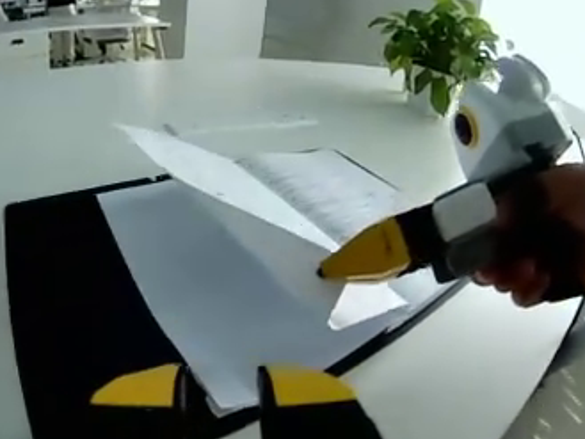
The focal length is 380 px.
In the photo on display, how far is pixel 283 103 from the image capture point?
0.800 metres

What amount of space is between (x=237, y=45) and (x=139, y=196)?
2.956 meters

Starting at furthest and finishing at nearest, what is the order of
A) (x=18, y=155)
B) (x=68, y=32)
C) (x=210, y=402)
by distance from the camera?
1. (x=68, y=32)
2. (x=18, y=155)
3. (x=210, y=402)

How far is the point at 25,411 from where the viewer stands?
173 millimetres

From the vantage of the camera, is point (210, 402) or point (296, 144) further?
point (296, 144)

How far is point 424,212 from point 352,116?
2.216ft

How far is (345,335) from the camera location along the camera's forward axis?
289mm

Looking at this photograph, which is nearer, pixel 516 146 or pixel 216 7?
pixel 516 146

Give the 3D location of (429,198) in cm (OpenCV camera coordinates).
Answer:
(20.6, -2.9, 53.3)

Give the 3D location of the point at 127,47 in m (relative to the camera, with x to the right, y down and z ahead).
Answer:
(-1.809, -1.958, 3.600)

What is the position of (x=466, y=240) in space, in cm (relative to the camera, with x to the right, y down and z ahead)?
(9.2, 1.2, 18.1)

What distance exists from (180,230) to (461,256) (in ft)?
0.881

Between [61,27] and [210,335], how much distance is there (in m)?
2.345

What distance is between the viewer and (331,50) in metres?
3.146

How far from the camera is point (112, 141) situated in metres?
0.509

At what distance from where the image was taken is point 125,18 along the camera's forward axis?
2300 mm

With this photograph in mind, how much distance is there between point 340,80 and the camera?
3.747 ft

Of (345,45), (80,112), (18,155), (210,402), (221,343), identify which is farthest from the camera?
(345,45)

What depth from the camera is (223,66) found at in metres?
1.046

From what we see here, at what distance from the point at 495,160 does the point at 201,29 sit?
2.977 metres

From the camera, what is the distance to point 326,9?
9.959 feet

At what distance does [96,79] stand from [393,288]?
840 mm

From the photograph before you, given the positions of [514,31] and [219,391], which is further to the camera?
[514,31]
